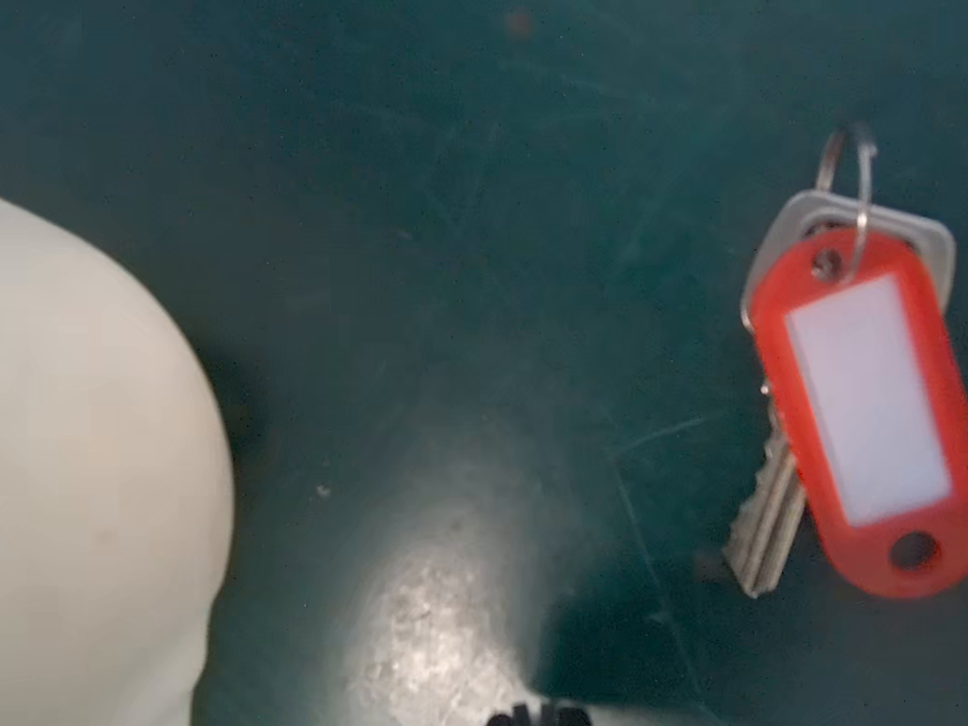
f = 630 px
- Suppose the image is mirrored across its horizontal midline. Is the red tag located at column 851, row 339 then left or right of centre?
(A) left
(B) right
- (B)
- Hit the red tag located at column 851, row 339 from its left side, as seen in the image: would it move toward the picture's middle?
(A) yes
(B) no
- (B)
